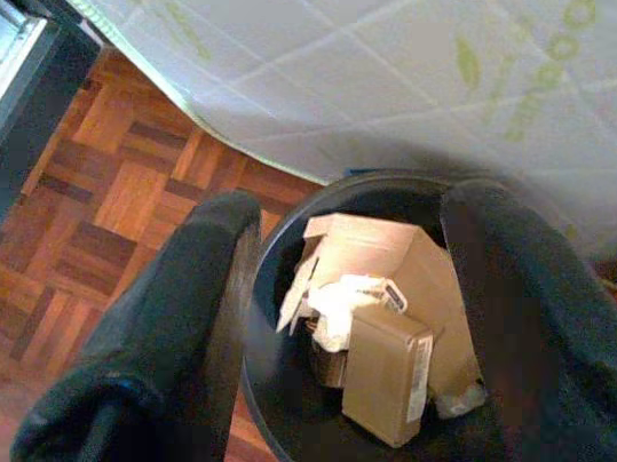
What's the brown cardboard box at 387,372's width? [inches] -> 3.4 inches
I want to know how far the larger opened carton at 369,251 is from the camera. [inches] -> 19.4 inches
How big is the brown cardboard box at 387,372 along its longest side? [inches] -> 5.0 inches
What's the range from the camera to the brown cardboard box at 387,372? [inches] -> 19.0 inches
